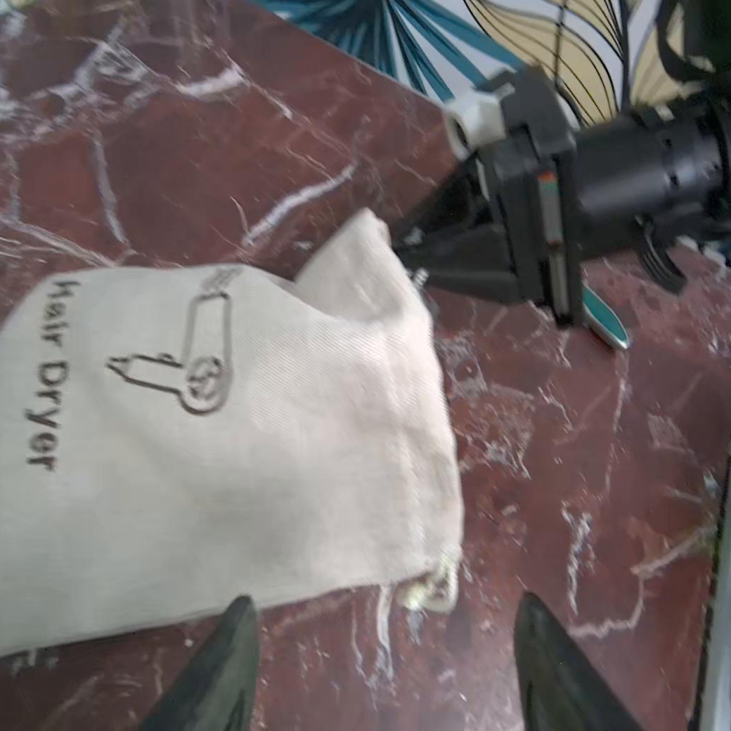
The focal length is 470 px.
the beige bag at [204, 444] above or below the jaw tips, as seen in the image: Above.
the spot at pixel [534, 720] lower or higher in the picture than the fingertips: Lower.
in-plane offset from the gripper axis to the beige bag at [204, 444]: 7.5 cm to the left, then 3.7 cm down.
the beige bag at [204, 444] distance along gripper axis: 9.7 cm.
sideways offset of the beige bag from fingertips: 7.5 cm to the left.
